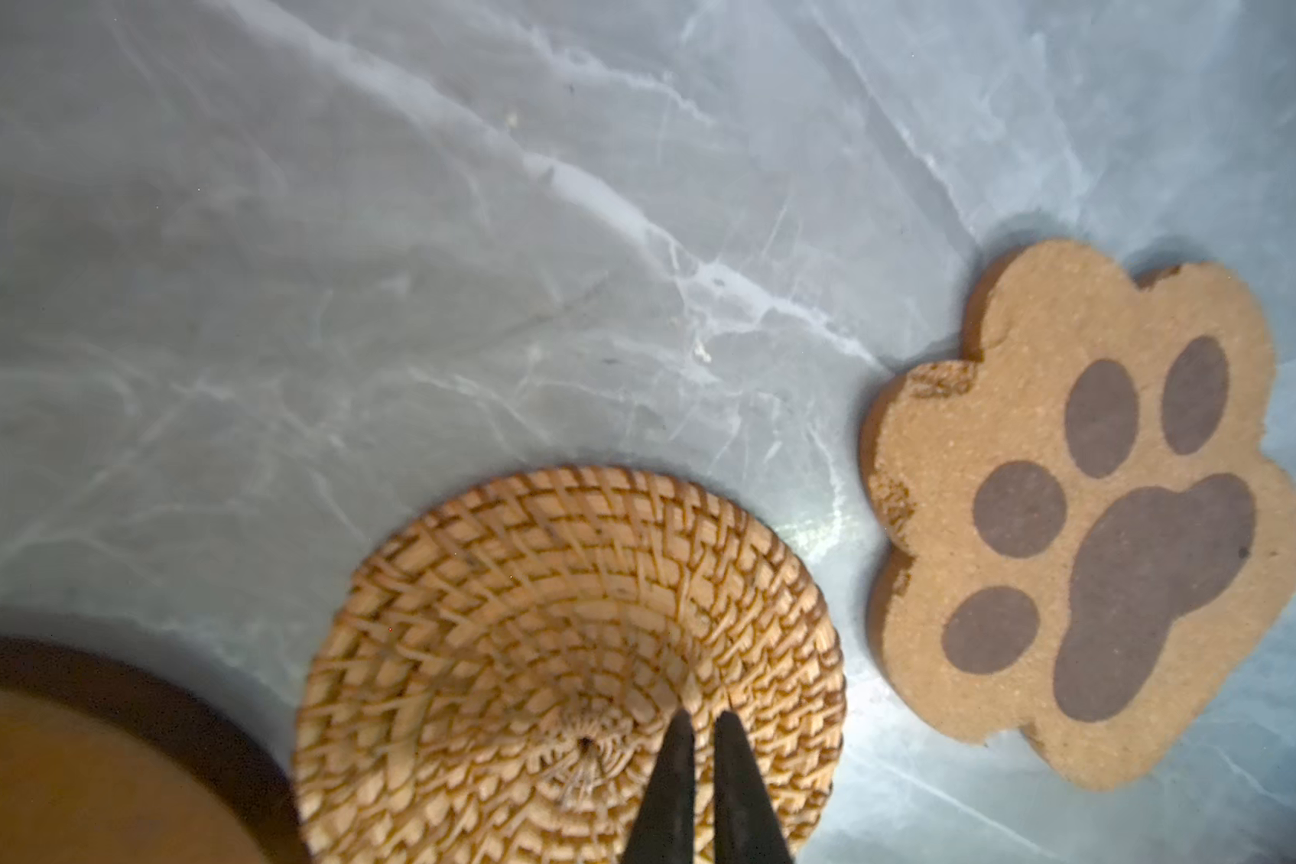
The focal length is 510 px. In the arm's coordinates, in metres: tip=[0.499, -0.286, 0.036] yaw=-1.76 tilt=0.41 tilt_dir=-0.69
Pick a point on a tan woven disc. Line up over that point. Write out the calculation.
Tan woven disc: at (579, 600)
Where the gripper would land: (689, 709)
Error right in the picture ≈ -0.021 m
Error up in the picture ≈ 0.024 m
Picture right, in the arm's axes = (cos(yaw), sin(yaw)) = (cos(-1.76), sin(-1.76)) = (-0.188, -0.982)
Picture up, in the arm's axes = (-sin(yaw), cos(yaw)) = (0.982, -0.188)
Move = error right × picture right + error up × picture up = -0.021 × (-0.188, -0.982) + 0.024 × (0.982, -0.188) = (0.028, 0.016) m
Target = tip + move = (0.499, -0.286) + (0.028, 0.016) = (0.527, -0.270) m
Distance to move = √(0.028² + 0.016²) = 0.032 m
Lined up before the move (within 0.02 m)? 0.032 ≥ 0.02, so no
